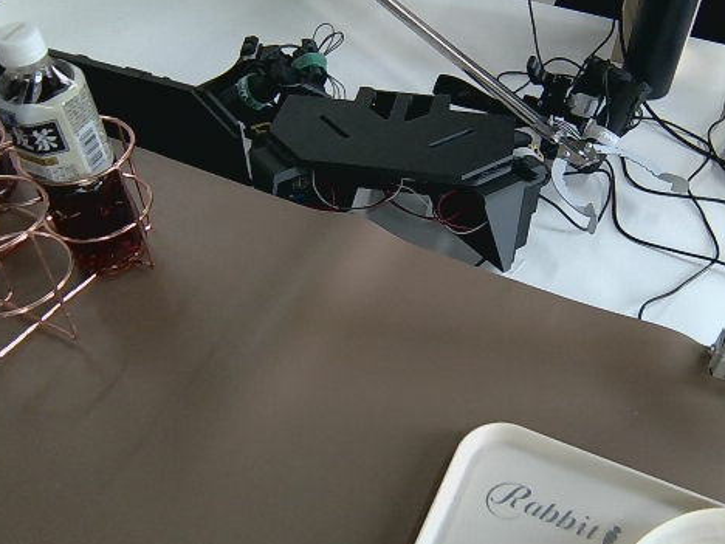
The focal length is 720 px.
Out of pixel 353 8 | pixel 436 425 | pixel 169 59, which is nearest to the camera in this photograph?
pixel 436 425

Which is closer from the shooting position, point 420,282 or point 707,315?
point 420,282

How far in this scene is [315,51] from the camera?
0.87m

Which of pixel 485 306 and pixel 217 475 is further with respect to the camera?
pixel 485 306

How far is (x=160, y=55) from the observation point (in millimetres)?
1077

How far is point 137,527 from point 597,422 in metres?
0.32

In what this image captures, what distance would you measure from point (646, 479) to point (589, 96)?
0.52 metres

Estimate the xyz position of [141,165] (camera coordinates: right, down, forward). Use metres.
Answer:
(-0.219, -0.106, 0.727)

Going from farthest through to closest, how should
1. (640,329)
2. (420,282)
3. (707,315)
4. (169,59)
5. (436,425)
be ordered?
(169,59)
(707,315)
(420,282)
(640,329)
(436,425)

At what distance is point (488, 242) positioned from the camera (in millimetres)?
745

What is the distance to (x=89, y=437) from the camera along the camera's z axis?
0.52 metres

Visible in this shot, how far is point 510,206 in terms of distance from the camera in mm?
682

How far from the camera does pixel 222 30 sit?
1.12 m

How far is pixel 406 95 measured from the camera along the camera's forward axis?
0.77 m

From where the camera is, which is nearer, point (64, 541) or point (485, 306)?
point (64, 541)

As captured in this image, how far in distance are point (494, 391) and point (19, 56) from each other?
0.40 m

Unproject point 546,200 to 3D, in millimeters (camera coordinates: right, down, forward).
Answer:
(206, -80, 795)

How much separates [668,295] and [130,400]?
20.77 inches

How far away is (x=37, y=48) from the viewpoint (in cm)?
48.1

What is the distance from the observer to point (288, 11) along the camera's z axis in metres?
1.16

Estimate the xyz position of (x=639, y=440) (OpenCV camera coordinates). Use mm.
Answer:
(196, 120, 495)

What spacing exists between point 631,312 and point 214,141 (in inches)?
18.35

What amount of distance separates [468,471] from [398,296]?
0.547 feet
